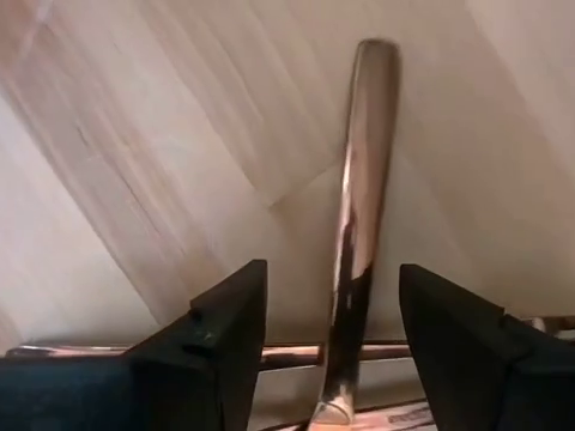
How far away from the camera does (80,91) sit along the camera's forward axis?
0.404 ft

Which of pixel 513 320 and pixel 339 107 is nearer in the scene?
pixel 513 320

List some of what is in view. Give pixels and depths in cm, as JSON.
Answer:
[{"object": "fork", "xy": [573, 329], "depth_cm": 13.1}]

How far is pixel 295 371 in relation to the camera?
11.9 centimetres

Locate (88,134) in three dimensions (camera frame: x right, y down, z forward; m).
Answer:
(-0.062, -0.025, 0.123)

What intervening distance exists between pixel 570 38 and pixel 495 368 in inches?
5.46

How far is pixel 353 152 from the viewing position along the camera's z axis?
12.4 cm

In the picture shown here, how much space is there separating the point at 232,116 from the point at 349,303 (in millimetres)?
70

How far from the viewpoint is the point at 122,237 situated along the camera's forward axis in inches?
4.84

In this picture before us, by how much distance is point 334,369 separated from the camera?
0.117 meters

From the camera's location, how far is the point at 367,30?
0.434 feet

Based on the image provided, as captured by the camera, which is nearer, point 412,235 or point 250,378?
point 250,378

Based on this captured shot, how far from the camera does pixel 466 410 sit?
0.237 ft

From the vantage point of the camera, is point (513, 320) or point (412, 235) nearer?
point (513, 320)

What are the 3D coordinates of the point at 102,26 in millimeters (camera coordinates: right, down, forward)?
(-58, -59, 125)

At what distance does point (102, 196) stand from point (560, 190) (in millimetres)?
158

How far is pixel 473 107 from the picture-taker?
0.135 metres

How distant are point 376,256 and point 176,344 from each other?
7.9 centimetres
